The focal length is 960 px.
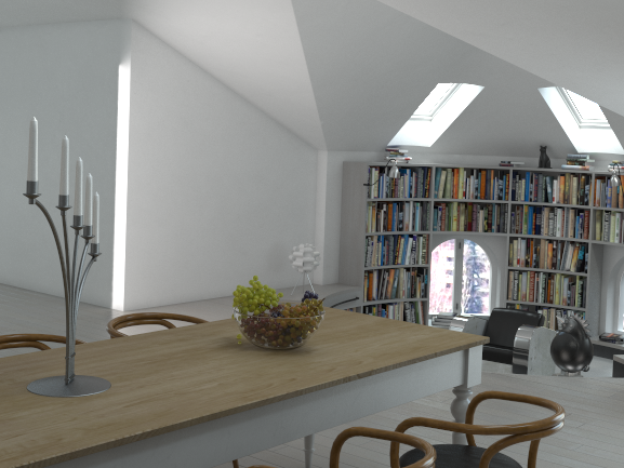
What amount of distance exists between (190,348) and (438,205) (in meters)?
7.68

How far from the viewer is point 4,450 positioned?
2.54 meters

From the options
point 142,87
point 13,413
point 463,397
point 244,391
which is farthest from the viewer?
point 142,87

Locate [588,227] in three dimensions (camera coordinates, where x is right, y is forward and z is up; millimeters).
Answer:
(3113, 10729, 74)

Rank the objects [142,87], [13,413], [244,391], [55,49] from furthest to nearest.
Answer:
[55,49] > [142,87] > [244,391] > [13,413]

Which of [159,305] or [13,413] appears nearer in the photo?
[13,413]

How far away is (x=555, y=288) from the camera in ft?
36.0

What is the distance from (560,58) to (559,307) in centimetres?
483

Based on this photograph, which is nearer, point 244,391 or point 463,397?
point 244,391

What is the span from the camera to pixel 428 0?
6.44 meters

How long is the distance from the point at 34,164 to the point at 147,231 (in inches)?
244

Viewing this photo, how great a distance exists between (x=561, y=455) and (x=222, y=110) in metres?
5.33

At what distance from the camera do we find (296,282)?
10.4 metres

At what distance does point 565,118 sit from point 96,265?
17.4 ft

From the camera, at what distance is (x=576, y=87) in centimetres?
704

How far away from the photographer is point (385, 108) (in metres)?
9.92

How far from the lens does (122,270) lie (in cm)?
866

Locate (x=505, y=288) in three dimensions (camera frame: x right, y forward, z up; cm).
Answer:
(224, 1111, -62)

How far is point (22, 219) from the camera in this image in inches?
380

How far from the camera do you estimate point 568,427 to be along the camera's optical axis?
5624mm

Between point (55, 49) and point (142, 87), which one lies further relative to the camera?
point (55, 49)

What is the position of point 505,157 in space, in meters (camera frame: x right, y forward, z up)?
(2.30, 11.30, 0.91)

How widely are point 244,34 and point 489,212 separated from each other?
434 centimetres
